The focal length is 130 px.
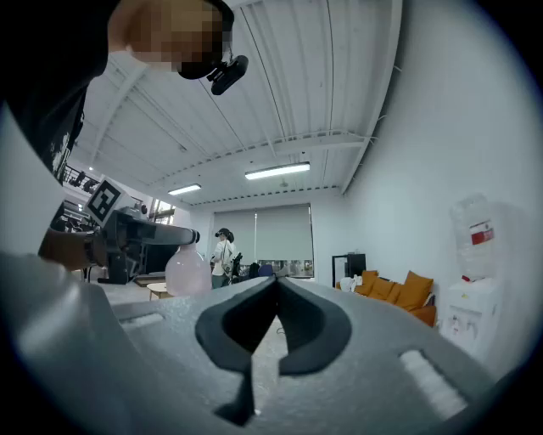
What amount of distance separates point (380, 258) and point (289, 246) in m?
2.480

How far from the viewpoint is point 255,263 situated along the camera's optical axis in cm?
388.8

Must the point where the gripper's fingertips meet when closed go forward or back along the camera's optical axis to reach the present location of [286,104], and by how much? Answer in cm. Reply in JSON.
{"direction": "forward", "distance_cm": 128.5}

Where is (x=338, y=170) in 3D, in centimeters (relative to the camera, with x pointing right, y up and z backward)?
(151.3, 105.1, -280.6)

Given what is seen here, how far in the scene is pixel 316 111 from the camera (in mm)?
1476

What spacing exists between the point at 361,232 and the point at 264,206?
292.0 cm

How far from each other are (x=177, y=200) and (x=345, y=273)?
577.8 cm

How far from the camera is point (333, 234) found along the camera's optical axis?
342.2cm

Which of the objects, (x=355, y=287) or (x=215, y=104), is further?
(x=355, y=287)

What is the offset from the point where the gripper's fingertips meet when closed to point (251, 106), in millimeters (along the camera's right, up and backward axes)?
(-324, 1513, -1314)

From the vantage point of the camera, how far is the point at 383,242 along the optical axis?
5.595 feet

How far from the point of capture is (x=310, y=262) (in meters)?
3.551

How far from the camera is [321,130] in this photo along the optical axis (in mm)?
1791

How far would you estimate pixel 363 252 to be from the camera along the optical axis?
2497 mm

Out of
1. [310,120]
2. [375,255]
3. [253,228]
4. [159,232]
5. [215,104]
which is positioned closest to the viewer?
[159,232]

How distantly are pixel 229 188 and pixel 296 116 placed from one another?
2756mm

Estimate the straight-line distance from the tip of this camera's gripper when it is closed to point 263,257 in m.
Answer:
4.072

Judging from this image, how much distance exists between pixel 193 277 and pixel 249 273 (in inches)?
160.11

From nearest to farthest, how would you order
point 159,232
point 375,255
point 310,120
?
point 159,232 → point 310,120 → point 375,255

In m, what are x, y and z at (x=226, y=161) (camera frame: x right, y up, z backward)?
(-0.944, 1.024, -2.274)

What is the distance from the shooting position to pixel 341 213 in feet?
11.484

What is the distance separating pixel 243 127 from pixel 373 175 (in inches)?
91.86

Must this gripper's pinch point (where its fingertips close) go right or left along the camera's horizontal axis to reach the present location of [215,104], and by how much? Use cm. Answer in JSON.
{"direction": "left", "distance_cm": 80.2}

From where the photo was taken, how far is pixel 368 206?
221.9 cm

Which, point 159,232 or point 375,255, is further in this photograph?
point 375,255

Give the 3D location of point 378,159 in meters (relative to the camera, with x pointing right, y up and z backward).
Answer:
(1.658, 0.884, -1.639)
